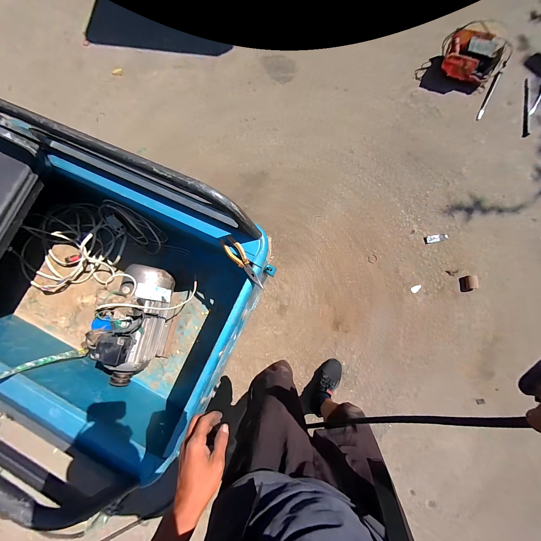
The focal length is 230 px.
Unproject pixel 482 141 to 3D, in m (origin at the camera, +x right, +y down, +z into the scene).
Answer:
(0.962, -0.584, 1.067)

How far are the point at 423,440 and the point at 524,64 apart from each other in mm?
1704

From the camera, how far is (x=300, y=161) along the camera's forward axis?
1280mm

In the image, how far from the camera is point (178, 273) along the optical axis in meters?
0.94

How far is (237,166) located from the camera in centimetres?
130.8

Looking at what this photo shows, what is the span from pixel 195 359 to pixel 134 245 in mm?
509

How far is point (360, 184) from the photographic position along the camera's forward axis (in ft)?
3.98

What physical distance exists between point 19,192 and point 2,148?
0.482 feet

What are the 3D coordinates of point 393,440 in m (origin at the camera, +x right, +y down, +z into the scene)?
(0.551, 0.765, 1.055)

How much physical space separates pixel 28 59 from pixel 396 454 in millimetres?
2960

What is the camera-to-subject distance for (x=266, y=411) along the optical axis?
578 mm

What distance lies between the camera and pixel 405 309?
1125 mm

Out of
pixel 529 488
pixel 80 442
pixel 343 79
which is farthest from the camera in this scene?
pixel 343 79

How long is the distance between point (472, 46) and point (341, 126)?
0.62 m

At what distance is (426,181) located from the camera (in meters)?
1.14

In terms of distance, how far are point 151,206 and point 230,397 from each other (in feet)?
3.08

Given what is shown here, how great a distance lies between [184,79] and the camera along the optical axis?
1293 millimetres

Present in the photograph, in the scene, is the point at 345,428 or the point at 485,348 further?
the point at 485,348

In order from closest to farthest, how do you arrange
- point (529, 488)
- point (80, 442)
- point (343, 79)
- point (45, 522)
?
point (45, 522) → point (80, 442) → point (529, 488) → point (343, 79)

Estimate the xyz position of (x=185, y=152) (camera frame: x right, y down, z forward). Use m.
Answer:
(-0.488, -0.672, 1.341)

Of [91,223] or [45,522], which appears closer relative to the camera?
[45,522]

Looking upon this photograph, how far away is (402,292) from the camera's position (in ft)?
3.74
